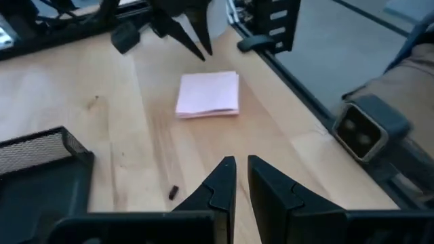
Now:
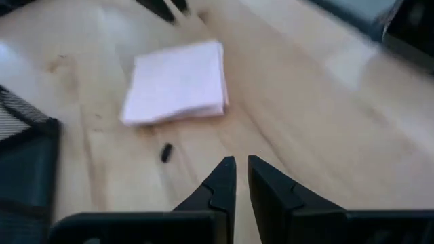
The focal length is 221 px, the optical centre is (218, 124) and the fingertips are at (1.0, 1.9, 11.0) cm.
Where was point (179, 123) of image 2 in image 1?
[185, 170]
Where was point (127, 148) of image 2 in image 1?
[144, 184]
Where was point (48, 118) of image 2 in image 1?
[86, 151]
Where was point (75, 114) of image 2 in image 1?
[106, 149]
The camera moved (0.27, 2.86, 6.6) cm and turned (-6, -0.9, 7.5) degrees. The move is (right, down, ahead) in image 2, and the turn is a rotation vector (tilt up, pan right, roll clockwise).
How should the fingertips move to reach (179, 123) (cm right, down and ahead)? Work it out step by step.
Same point in image 1: (185, 170)
Lens distortion: small
Without the rotation = (185, 170) rotated by (6, 0.9, -7.5) degrees = (194, 150)
Parallax in y = 150 − 123 = 27 px
Pixels from centre = 150 − 124 = 26 px
Depth = (focal length × move down − pixels from centre × move ahead) ÷ parallax = (221 × 2.86 − 26 × 6.6) ÷ 27 = (632.06 − 171.6) ÷ 27 = 460.46 ÷ 27 = 17.1 cm
Right of the camera = (x − centre x) × depth ÷ focal length = (179 − 218) × 17.1 ÷ 221 = -3.0 cm
Down from the camera = (y − centre y) × depth ÷ focal length = (123 − 124) × 17.1 ÷ 221 = -0.1 cm
From the fingertips = (right, down, depth) − fingertips = (-3.0, -0.1, 17.1) − (1.0, 1.9, 11.0) = (-4.0, -2.0, 6.1) cm
Between the fingers? no
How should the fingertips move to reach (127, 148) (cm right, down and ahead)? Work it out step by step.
Same point in image 1: (144, 184)
Lens distortion: small
Without the rotation = (144, 184) rotated by (6, 0.9, -7.5) degrees = (156, 168)
Parallax in x = 156 − 127 = 29 px
Pixels from centre = 156 − 218 = -62 px
Depth = (focal length × move right − pixels from centre × move ahead) ÷ parallax = (221 × 0.27 − (-62) × 6.6) ÷ 29 = (59.67 − (-409.2)) ÷ 29 = 468.87 ÷ 29 = 16.2 cm
Right of the camera = (x − centre x) × depth ÷ focal length = (127 − 218) × 16.2 ÷ 221 = -6.7 cm
Down from the camera = (y − centre y) × depth ÷ focal length = (148 − 124) × 16.2 ÷ 221 = 1.8 cm
From the fingertips = (right, down, depth) − fingertips = (-6.7, 1.8, 16.2) − (1.0, 1.9, 11.0) = (-7.7, -0.1, 5.2) cm
Between the fingers? no
